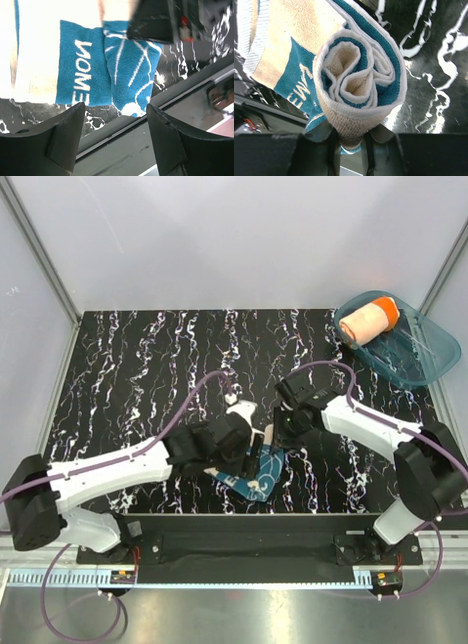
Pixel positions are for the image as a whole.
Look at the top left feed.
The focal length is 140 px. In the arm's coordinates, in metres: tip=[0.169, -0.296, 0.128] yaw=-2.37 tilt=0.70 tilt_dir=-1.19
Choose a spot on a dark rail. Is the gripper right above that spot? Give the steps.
Dark rail: pixel (109, 138)
Spot straight below the gripper: (100, 89)
Gap right in the image: about 0.024 m
Gap up in the image: about -0.114 m
Image right, in the arm's axes = (cos(yaw), sin(yaw)) = (cos(-2.37), sin(-2.37)) = (-0.717, -0.697)
Image up, in the arm's axes = (-sin(yaw), cos(yaw)) = (0.697, -0.717)
Move = gap right * image right + gap up * image up = 0.024 * (-0.717, -0.697) + (-0.114) * (0.697, -0.717) = (-0.097, 0.065) m
Target = tip + move = (0.169, -0.296) + (-0.097, 0.065) = (0.072, -0.231) m
Length of the move = sqrt((-0.097)^2 + 0.065^2) = 0.117 m
Lined up (within 0.02 m)? 0.117 >= 0.02, so no
